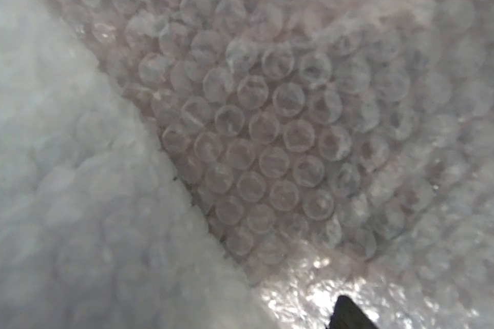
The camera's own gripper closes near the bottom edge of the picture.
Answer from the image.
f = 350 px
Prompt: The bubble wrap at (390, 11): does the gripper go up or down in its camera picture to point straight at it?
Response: Up

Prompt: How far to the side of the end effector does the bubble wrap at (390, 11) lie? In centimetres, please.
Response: Right by 4.7 cm

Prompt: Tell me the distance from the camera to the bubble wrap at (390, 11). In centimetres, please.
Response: 9.2 cm

